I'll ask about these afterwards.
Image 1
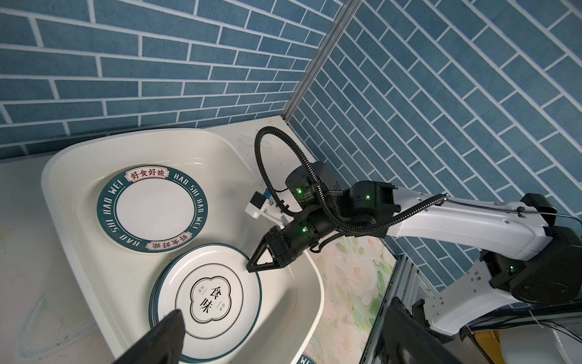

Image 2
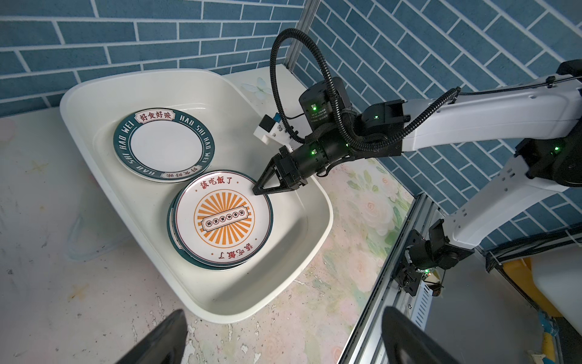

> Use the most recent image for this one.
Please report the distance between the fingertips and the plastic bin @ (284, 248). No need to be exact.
Close to 343 mm.
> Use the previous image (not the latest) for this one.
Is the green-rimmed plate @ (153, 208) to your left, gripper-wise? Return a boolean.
true
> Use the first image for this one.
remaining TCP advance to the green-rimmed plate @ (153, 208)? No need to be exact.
About 292 mm.
